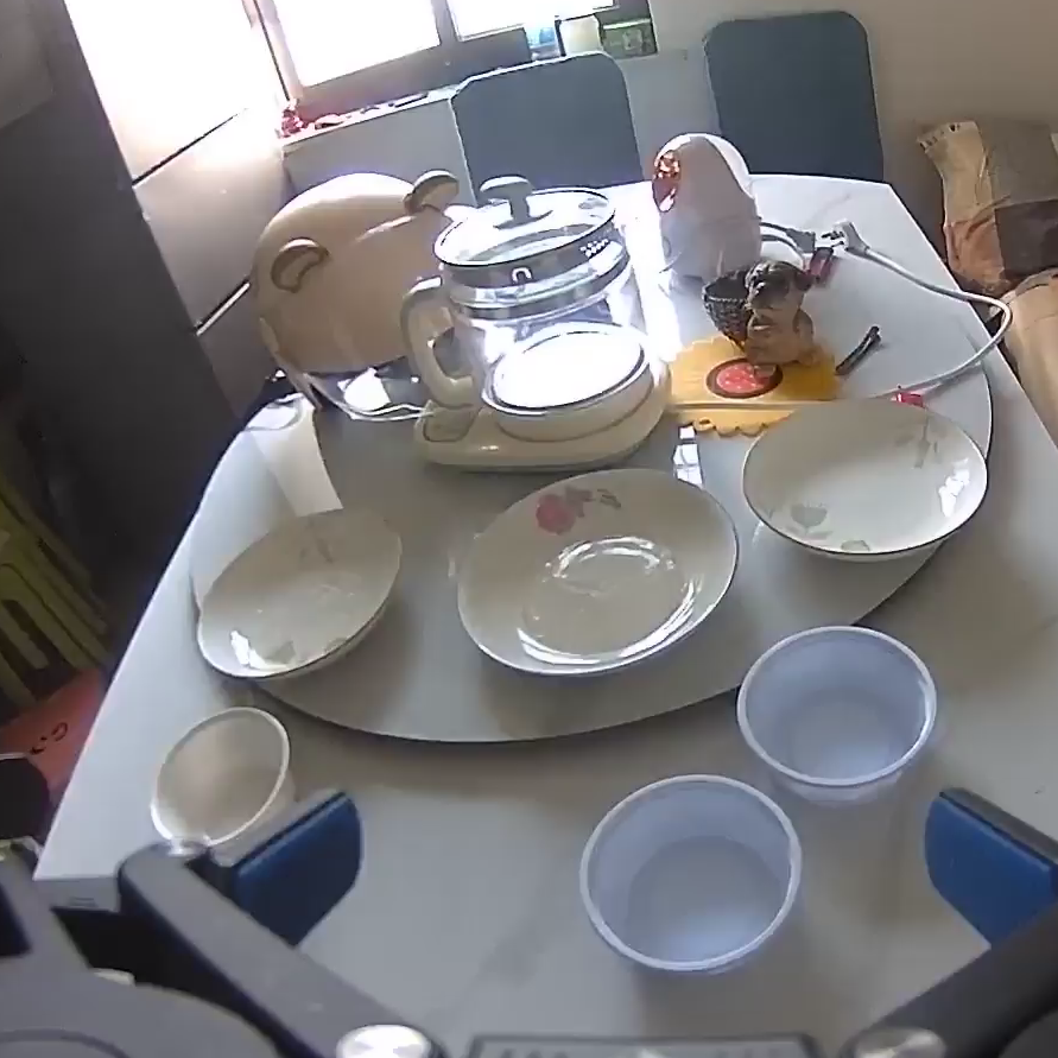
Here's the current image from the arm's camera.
Q: If the smaller plate at 587,577 had to go to where the white bowl at 692,867 is, what would the move be in the camera's left/right, up/down and forward/back directions? Answer in inches.
A: Right by 2.7 inches; down by 6.7 inches; back by 5.4 inches
Q: is a 17 inches opening between the fingers too small for the smaller plate at 587,577?
A: No
